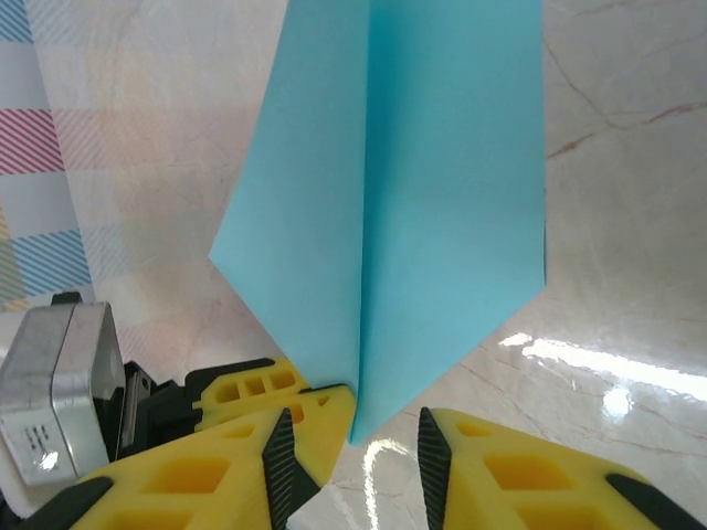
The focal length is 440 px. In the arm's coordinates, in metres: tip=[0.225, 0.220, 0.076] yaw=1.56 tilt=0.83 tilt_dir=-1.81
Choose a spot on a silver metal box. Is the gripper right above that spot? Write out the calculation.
Silver metal box: at (56, 382)
Where the gripper would land: (512, 332)
Error right in the picture ≈ -0.070 m
Error up in the picture ≈ -0.001 m
Picture right, in the arm's axes = (cos(yaw), sin(yaw)) = (cos(1.56), sin(1.56)) = (0.011, 1.000)
Picture up, in the arm's axes = (-sin(yaw), cos(yaw)) = (-1.000, 0.011)
Move = error right · picture right + error up · picture up = -0.070 · (0.011, 1.000) + (-0.001) · (-1.000, 0.011) = (0.000, -0.070) m
Goal = tip + move = (0.225, 0.220) + (0.000, -0.070) = (0.225, 0.150) m
Length of the move = √(0.000² + (-0.070)²) = 0.070 m
Lined up (within 0.02 m)? 0.070 ≥ 0.02, so no
